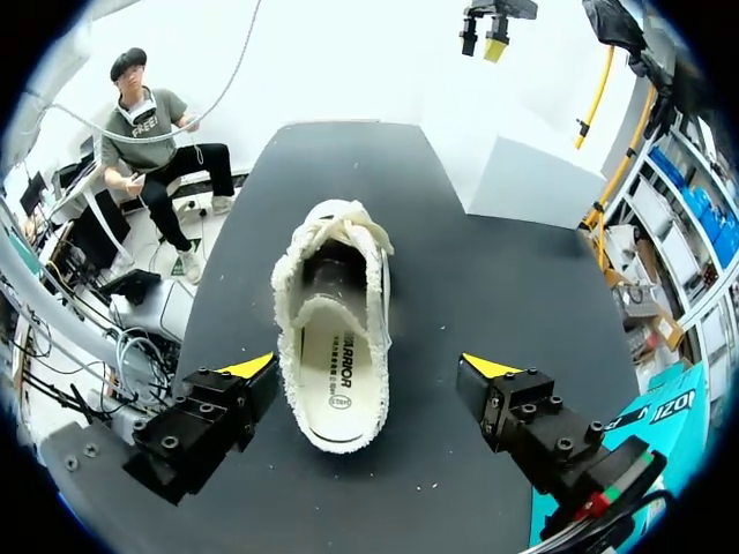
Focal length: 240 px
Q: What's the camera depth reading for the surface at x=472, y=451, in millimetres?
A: Approx. 171 mm.
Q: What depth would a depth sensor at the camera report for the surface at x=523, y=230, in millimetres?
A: Approx. 356 mm.
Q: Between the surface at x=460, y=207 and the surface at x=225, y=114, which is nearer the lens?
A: The surface at x=460, y=207.
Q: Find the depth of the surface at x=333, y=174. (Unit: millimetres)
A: Approx. 399 mm.
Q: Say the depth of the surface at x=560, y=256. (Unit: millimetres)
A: Approx. 330 mm.
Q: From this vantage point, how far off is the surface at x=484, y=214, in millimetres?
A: Approx. 360 mm.
